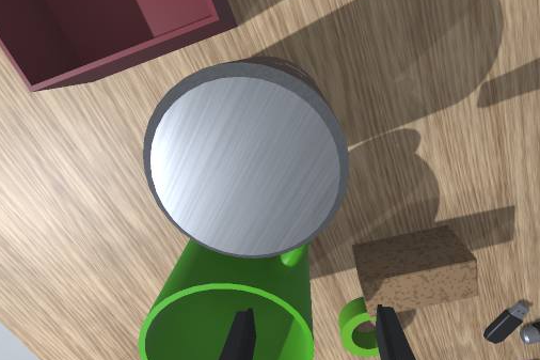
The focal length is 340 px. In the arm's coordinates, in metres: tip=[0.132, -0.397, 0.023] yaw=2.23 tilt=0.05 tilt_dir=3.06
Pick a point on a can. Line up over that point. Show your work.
Can: at (247, 157)
Going straight down, the gripper lands at: (309, 234)
Error right in the picture ≈ -0.021 m
Error up in the picture ≈ 0.048 m
Picture right, in the arm's axes = (cos(yaw), sin(yaw)) = (cos(2.23), sin(2.23)) = (-0.612, 0.790)
Picture up, in the arm's axes = (-sin(yaw), cos(yaw)) = (-0.790, -0.612)
Move = error right × picture right + error up × picture up = -0.021 × (-0.612, 0.790) + 0.048 × (-0.790, -0.612) = (-0.025, -0.046) m
Target = tip + move = (0.132, -0.397) + (-0.025, -0.046) = (0.107, -0.443) m
Distance to move = √((-0.025)² + (-0.046)²) = 0.052 m
Already lined up (within 0.02 m)? 0.052 ≥ 0.02, so no
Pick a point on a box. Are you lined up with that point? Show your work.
Box: at (415, 270)
Going straight down, the gripper lands at: (309, 234)
Error right in the picture ≈ 0.069 m
Error up in the picture ≈ -0.050 m
Picture right, in the arm's axes = (cos(yaw), sin(yaw)) = (cos(2.23), sin(2.23)) = (-0.612, 0.790)
Picture up, in the arm's axes = (-sin(yaw), cos(yaw)) = (-0.790, -0.612)
Move = error right × picture right + error up × picture up = 0.069 × (-0.612, 0.790) + (-0.050) × (-0.790, -0.612) = (-0.003, 0.085) m
Target = tip + move = (0.132, -0.397) + (-0.003, 0.085) = (0.129, -0.312) m
Distance to move = √((-0.003)² + 0.085²) = 0.085 m
Lined up (within 0.02 m)? 0.085 ≥ 0.02, so no
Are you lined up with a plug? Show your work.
Plug: at (506, 324)
Going straight down, the gripper lands at: (309, 234)
Error right in the picture ≈ 0.172 m
Error up in the picture ≈ -0.139 m
Picture right, in the arm's axes = (cos(yaw), sin(yaw)) = (cos(2.23), sin(2.23)) = (-0.612, 0.790)
Picture up, in the arm's axes = (-sin(yaw), cos(yaw)) = (-0.790, -0.612)
Move = error right × picture right + error up × picture up = 0.172 × (-0.612, 0.790) + (-0.139) × (-0.790, -0.612) = (0.005, 0.221) m
Target = tip + move = (0.132, -0.397) + (0.005, 0.221) = (0.137, -0.176) m
Distance to move = √(0.005² + 0.221²) = 0.221 m
Lined up (within 0.02 m)? 0.221 ≥ 0.02, so no
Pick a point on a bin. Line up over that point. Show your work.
Bin: at (96, 11)
Going straight down, the gripper lands at: (309, 234)
Error right in the picture ≈ -0.111 m
Error up in the picture ≈ 0.101 m
Picture right, in the arm's axes = (cos(yaw), sin(yaw)) = (cos(2.23), sin(2.23)) = (-0.612, 0.790)
Picture up, in the arm's axes = (-sin(yaw), cos(yaw)) = (-0.790, -0.612)
Move = error right × picture right + error up × picture up = -0.111 × (-0.612, 0.790) + 0.101 × (-0.790, -0.612) = (-0.012, -0.150) m
Target = tip + move = (0.132, -0.397) + (-0.012, -0.150) = (0.120, -0.547) m
Distance to move = √((-0.012)² + (-0.150)²) = 0.150 m
Already lined up (within 0.02 m)? 0.150 ≥ 0.02, so no
